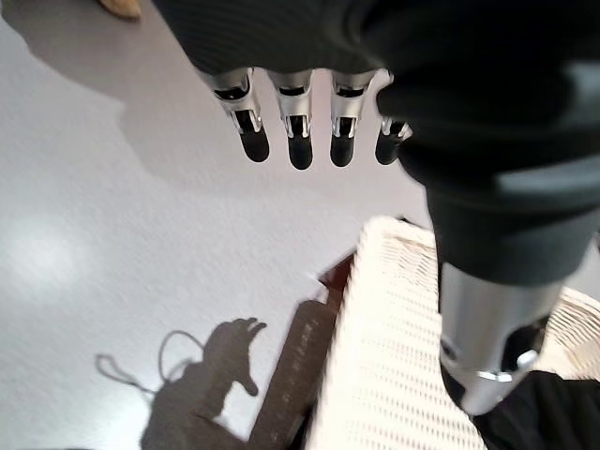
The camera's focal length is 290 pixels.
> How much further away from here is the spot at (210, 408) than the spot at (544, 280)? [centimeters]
Approximately 38 cm.
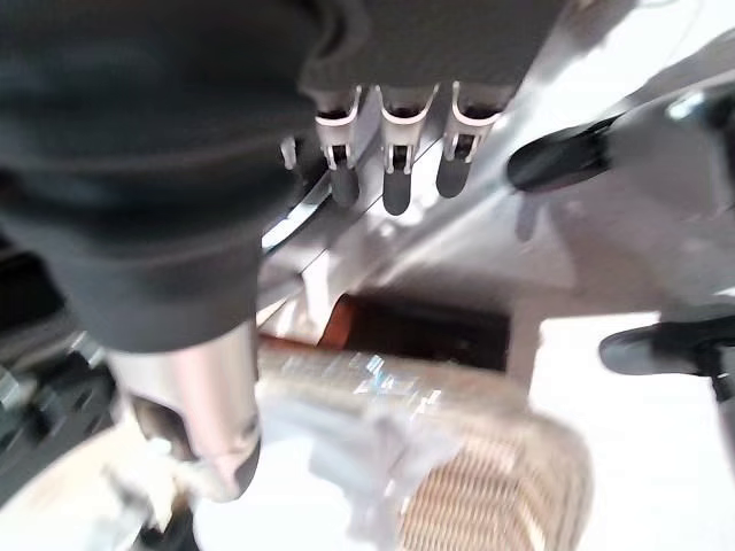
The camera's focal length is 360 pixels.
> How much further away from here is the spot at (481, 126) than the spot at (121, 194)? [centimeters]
Approximately 7 cm.
